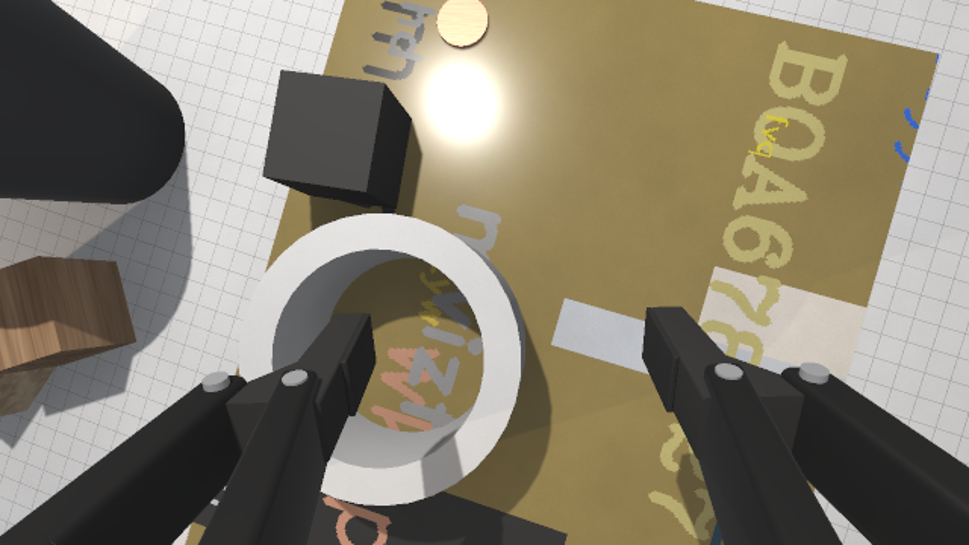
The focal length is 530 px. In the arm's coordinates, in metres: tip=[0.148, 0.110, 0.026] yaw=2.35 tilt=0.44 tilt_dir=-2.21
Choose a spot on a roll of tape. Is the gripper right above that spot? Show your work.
Roll of tape: pixel (311, 303)
Going straight down, the gripper lands at: (522, 316)
Error right in the picture: about -0.082 m
Error up in the picture: about 0.008 m
Picture right, in the arm's axes = (cos(yaw), sin(yaw)) = (cos(2.35), sin(2.35)) = (-0.703, 0.711)
Picture up, in the arm's axes = (-sin(yaw), cos(yaw)) = (-0.711, -0.703)
Move = error right * picture right + error up * picture up = -0.082 * (-0.703, 0.711) + 0.008 * (-0.711, -0.703) = (0.052, -0.064) m
Goal = tip + move = (0.148, 0.110) + (0.052, -0.064) = (0.200, 0.046) m
Length of the move = sqrt(0.052^2 + (-0.064)^2) = 0.082 m
Lined up (within 0.02 m)? 0.082 >= 0.02, so no
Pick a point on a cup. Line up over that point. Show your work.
Cup: pixel (79, 114)
Going straight down, the gripper lands at: (522, 316)
Error right in the picture: about -0.150 m
Error up in the picture: about 0.075 m
Picture right, in the arm's axes = (cos(yaw), sin(yaw)) = (cos(2.35), sin(2.35)) = (-0.703, 0.711)
Picture up, in the arm's axes = (-sin(yaw), cos(yaw)) = (-0.711, -0.703)
Move = error right * picture right + error up * picture up = -0.150 * (-0.703, 0.711) + 0.075 * (-0.711, -0.703) = (0.052, -0.159) m
Goal = tip + move = (0.148, 0.110) + (0.052, -0.159) = (0.200, -0.049) m
Length of the move = sqrt(0.052^2 + (-0.159)^2) = 0.167 m
Lined up already (within 0.02 m)? 0.167 >= 0.02, so no
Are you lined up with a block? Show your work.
Block: pixel (338, 138)
Going straight down, the gripper lands at: (522, 316)
Error right in the picture: about -0.065 m
Error up in the picture: about 0.068 m
Picture right, in the arm's axes = (cos(yaw), sin(yaw)) = (cos(2.35), sin(2.35)) = (-0.703, 0.711)
Picture up, in the arm's axes = (-sin(yaw), cos(yaw)) = (-0.711, -0.703)
Move = error right * picture right + error up * picture up = -0.065 * (-0.703, 0.711) + 0.068 * (-0.711, -0.703) = (-0.003, -0.094) m
Goal = tip + move = (0.148, 0.110) + (-0.003, -0.094) = (0.145, 0.016) m
Length of the move = sqrt((-0.003)^2 + (-0.094)^2) = 0.094 m
Lined up (within 0.02 m)? 0.094 >= 0.02, so no
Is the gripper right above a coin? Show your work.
Coin: pixel (462, 23)
Going straight down, the gripper lands at: (522, 316)
Error right in the picture: about -0.023 m
Error up in the picture: about 0.129 m
Picture right, in the arm's axes = (cos(yaw), sin(yaw)) = (cos(2.35), sin(2.35)) = (-0.703, 0.711)
Picture up, in the arm's axes = (-sin(yaw), cos(yaw)) = (-0.711, -0.703)
Move = error right * picture right + error up * picture up = -0.023 * (-0.703, 0.711) + 0.129 * (-0.711, -0.703) = (-0.076, -0.107) m
Goal = tip + move = (0.148, 0.110) + (-0.076, -0.107) = (0.072, 0.003) m
Length of the move = sqrt((-0.076)^2 + (-0.107)^2) = 0.131 m
Lined up (within 0.02 m)? 0.131 >= 0.02, so no
